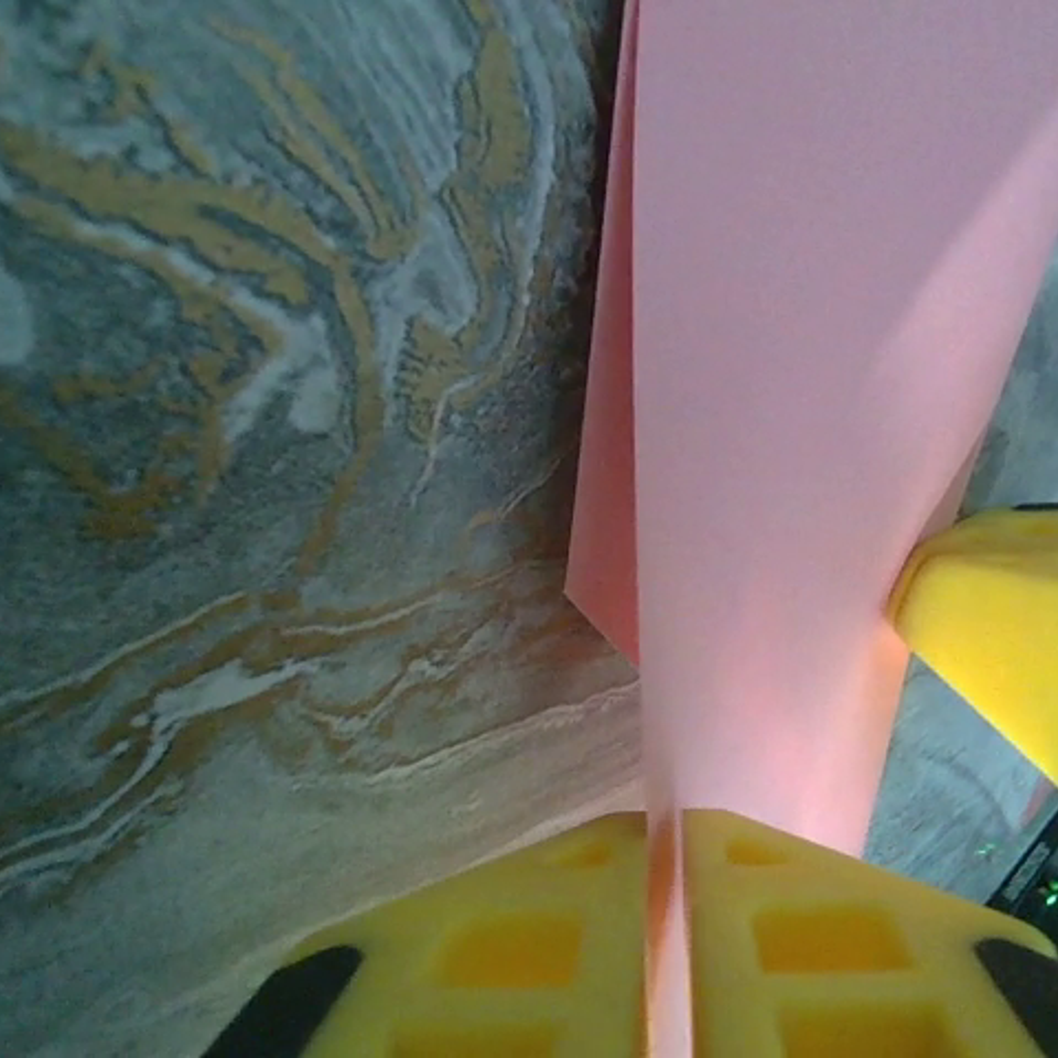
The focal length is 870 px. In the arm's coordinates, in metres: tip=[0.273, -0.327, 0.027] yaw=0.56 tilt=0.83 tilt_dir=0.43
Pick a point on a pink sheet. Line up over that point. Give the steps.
Pink sheet: at (843, 175)
Where the gripper would land: (579, 791)
Error right in the picture ≈ 0.038 m
Error up in the picture ≈ 0.064 m
Picture right, in the arm's axes = (cos(yaw), sin(yaw)) = (cos(0.56), sin(0.56)) = (0.847, 0.531)
Picture up, in the arm's axes = (-sin(yaw), cos(yaw)) = (-0.531, 0.847)
Move = error right · picture right + error up · picture up = 0.038 · (0.847, 0.531) + 0.064 · (-0.531, 0.847) = (-0.002, 0.074) m
Goal = tip + move = (0.273, -0.327) + (-0.002, 0.074) = (0.271, -0.253) m
Distance to move = √((-0.002)² + 0.074²) = 0.074 m
Lined up to begin with (within 0.02 m)? 0.074 ≥ 0.02, so no
